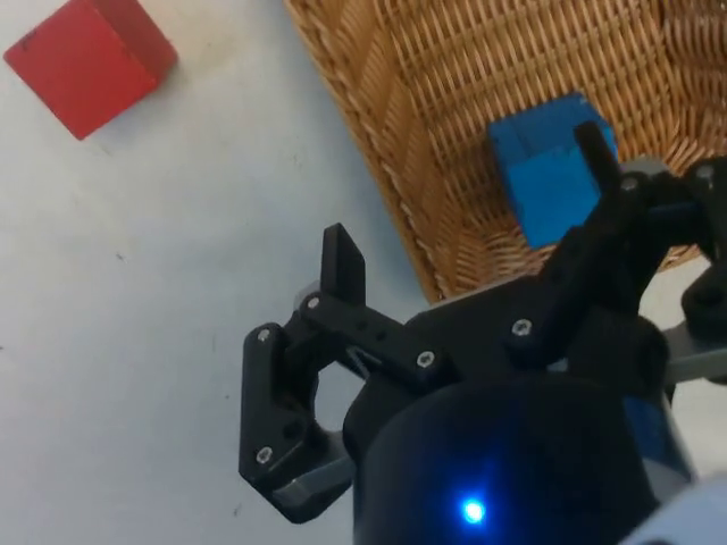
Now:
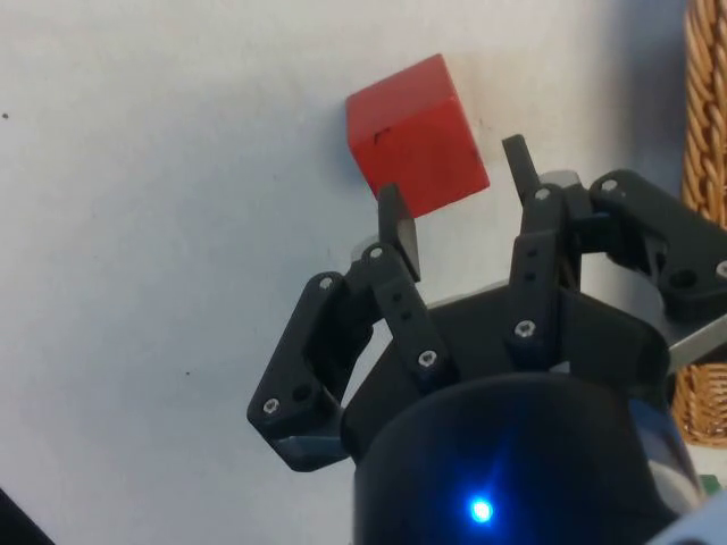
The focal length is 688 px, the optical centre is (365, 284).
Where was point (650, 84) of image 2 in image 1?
out of view
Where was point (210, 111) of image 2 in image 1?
out of view
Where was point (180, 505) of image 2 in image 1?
[59, 487]
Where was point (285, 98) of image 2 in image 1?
out of view
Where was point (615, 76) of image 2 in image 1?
out of view
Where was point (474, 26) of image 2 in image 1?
out of view
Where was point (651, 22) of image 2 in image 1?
out of view
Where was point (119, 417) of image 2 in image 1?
out of view
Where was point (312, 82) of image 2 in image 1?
out of view
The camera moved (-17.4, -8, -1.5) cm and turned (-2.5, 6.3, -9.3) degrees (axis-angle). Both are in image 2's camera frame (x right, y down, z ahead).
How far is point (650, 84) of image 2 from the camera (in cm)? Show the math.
In image 1: out of view, so can't triangulate
Depth ≈ 33.2 cm
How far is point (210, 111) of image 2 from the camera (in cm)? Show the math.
In image 1: out of view, so can't triangulate
Depth ≈ 33.6 cm
